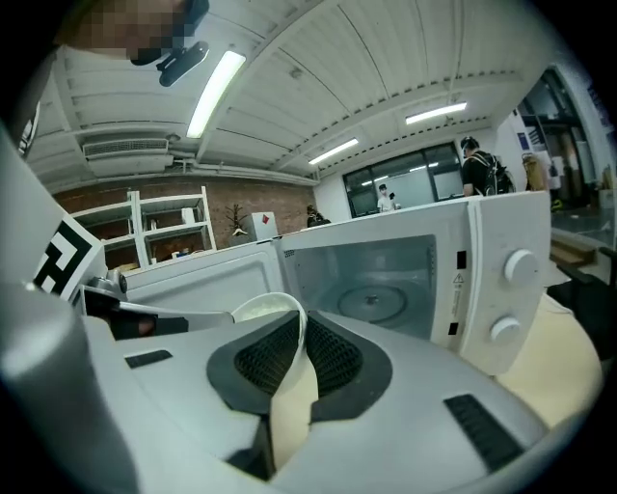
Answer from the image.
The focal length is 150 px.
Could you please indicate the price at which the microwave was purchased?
The purchase price of the microwave cannot be determined from the photo.

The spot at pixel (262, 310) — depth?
~14.0 centimeters

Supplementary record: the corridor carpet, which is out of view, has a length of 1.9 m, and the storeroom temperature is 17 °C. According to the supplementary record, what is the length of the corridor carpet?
The corridor carpet is recorded as having a length of 1.9 m.

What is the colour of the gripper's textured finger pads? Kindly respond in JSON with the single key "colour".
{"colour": "black"}

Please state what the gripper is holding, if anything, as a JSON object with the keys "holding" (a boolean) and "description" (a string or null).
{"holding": true, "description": "a pale, thin-edged object with a curved rim"}

